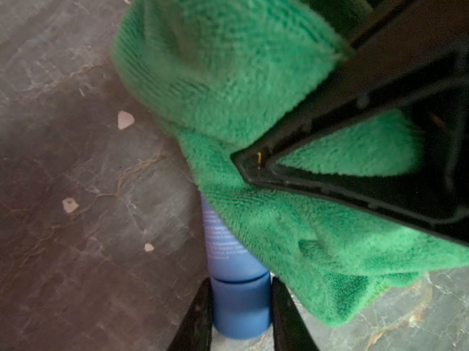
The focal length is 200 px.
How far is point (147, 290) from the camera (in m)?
0.105
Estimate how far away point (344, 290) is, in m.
0.100
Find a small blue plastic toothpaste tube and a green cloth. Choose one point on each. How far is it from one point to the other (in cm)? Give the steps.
Small blue plastic toothpaste tube: at (240, 275), depth ≈ 8.1 cm
Green cloth: at (334, 248), depth ≈ 8.2 cm
Gap across the image ≈ 4.0 cm
Depth gap = 8.2 - 8.1 = 0.1 cm
Distance = √(gap across the image² + depth gap²) = √(4.0² + 0.1²) = 4.0 cm
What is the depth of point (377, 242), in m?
0.077
